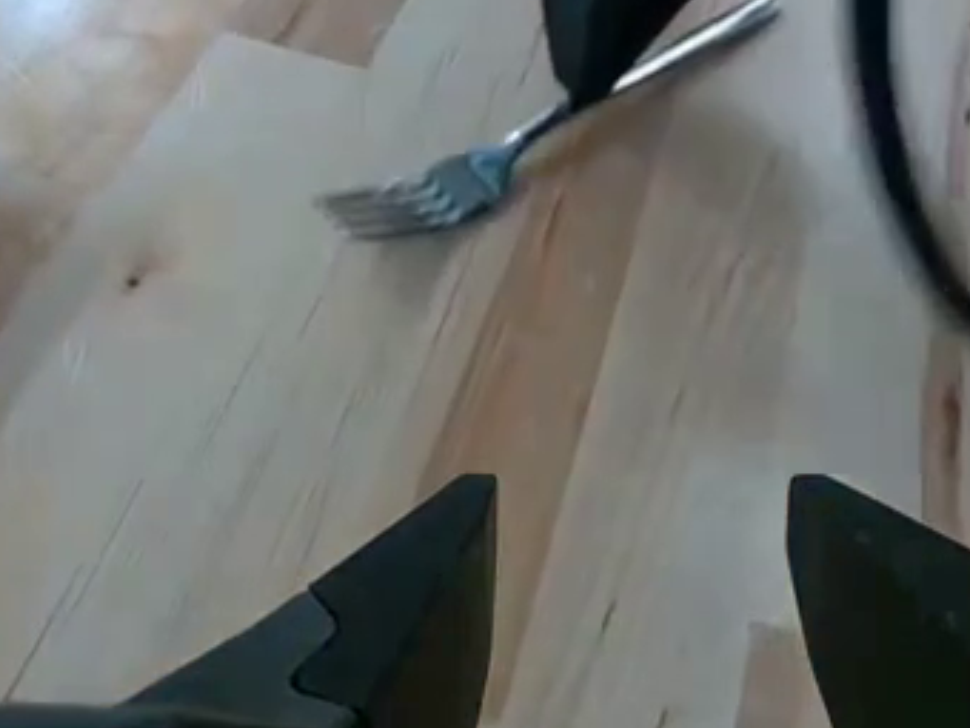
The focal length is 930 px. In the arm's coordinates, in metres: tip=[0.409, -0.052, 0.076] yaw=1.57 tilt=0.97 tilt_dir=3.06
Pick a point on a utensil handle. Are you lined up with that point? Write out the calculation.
Utensil handle: pixel (757, 9)
Going straight down, the gripper lands at: (567, 704)
Error right in the image ≈ 0.061 m
Error up in the image ≈ 0.215 m
Image right, in the arm's axes = (cos(yaw), sin(yaw)) = (cos(1.57), sin(1.57)) = (0.001, 1.000)
Image up, in the arm's axes = (-sin(yaw), cos(yaw)) = (-1.000, 0.001)
Move = error right × image right + error up × image up = 0.061 × (0.001, 1.000) + 0.215 × (-1.000, 0.001) = (-0.215, 0.061) m
Target = tip + move = (0.409, -0.052) + (-0.215, 0.061) = (0.194, 0.009) m
Distance to move = √((-0.215)² + 0.061²) = 0.223 m
Lined up (within 0.02 m)? 0.223 ≥ 0.02, so no
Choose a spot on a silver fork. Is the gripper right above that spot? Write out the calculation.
Silver fork: pixel (432, 201)
Going straight down, the gripper lands at: (567, 704)
Error right in the image ≈ -0.035 m
Error up in the image ≈ 0.124 m
Image right, in the arm's axes = (cos(yaw), sin(yaw)) = (cos(1.57), sin(1.57)) = (0.001, 1.000)
Image up, in the arm's axes = (-sin(yaw), cos(yaw)) = (-1.000, 0.001)
Move = error right × image right + error up × image up = -0.035 × (0.001, 1.000) + 0.124 × (-1.000, 0.001) = (-0.124, -0.035) m
Target = tip + move = (0.409, -0.052) + (-0.124, -0.035) = (0.285, -0.087) m
Distance to move = √((-0.124)² + (-0.035)²) = 0.129 m
Lined up (within 0.02 m)? 0.129 ≥ 0.02, so no
